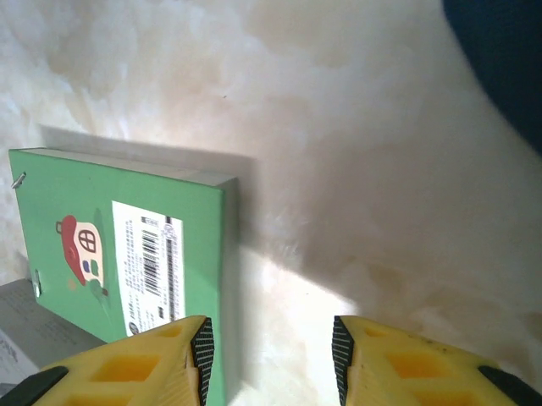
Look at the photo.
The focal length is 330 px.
At what distance from the camera does the surface at (145, 45) appear?
a: 12.3 centimetres b: 25.1 centimetres
Answer:
a
depth from camera for the surface at (19, 284)
a: 37.0 centimetres b: 10.2 centimetres c: 15.7 centimetres d: 24.1 centimetres
Answer:
d
The surface at (86, 183) — depth?
a: 9.2 centimetres b: 13.9 centimetres
Answer:
b
What is the depth value of the surface at (417, 353)?
a: 70.2 centimetres b: 7.0 centimetres c: 15.1 centimetres d: 32.5 centimetres
Answer:
b
Which one's further back, the surface at (141, 126) or the surface at (44, 82)?
a: the surface at (141, 126) b: the surface at (44, 82)
Answer:
b
What's the z-distance of the surface at (140, 204) from the camera?
a: 6.8 centimetres b: 12.1 centimetres c: 21.4 centimetres
Answer:
b
